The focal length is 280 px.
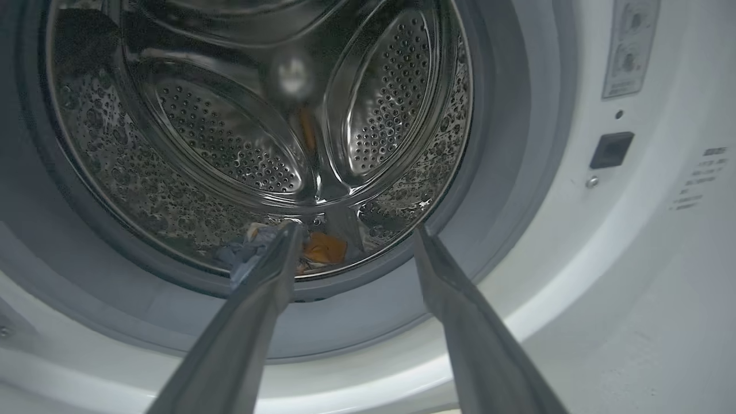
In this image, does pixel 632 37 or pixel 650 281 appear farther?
pixel 650 281

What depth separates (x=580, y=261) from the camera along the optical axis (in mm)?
193

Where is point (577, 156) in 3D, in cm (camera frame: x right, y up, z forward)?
(11.2, 2.3, 14.7)

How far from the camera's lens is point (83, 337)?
0.596 ft

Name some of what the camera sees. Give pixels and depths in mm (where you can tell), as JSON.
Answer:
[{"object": "grey gasket", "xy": [518, 173], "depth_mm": 143}, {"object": "perforated steel drum", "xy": [242, 144]}]

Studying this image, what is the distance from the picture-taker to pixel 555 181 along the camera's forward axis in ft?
0.510

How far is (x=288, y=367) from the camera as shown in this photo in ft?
0.824

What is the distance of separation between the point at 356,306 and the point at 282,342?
0.071 m

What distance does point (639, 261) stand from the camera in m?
0.185

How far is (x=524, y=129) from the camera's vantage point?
13.0cm

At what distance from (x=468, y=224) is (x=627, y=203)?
0.094 meters

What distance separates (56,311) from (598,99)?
1.069 feet

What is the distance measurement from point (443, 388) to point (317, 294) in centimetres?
15.0

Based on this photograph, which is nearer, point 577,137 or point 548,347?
point 577,137

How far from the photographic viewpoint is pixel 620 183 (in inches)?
6.27

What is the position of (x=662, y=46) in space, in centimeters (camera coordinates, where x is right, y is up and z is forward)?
(13.1, 6.8, 11.5)

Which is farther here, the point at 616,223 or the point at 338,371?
the point at 338,371

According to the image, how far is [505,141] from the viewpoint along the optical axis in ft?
0.457
